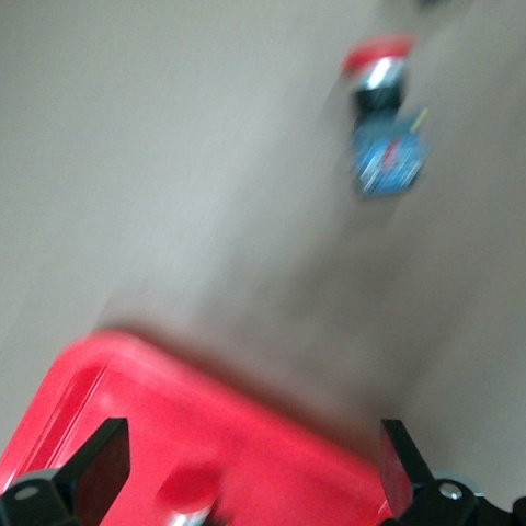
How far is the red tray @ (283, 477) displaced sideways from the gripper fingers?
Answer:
right 1.0cm
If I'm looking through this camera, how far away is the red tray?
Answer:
around 28.9cm
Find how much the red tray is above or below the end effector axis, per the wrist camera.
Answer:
down 9.1cm
